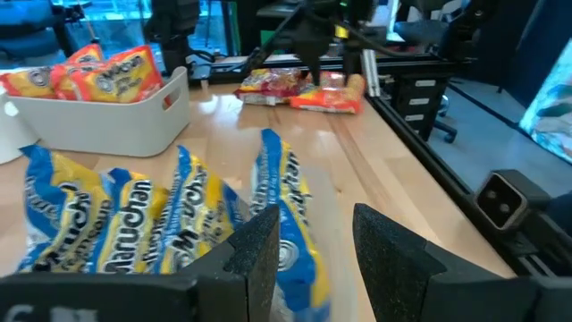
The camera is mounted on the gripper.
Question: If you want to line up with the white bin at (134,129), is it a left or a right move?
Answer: left

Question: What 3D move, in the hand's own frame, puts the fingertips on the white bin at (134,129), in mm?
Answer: 205 to the left, 28 down and 258 forward

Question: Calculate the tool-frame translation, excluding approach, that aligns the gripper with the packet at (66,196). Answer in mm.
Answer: 143 to the left and 21 down

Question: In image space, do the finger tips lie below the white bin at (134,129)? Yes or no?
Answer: Yes

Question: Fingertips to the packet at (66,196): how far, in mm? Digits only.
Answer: 156

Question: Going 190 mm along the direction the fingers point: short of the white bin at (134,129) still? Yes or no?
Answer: Yes

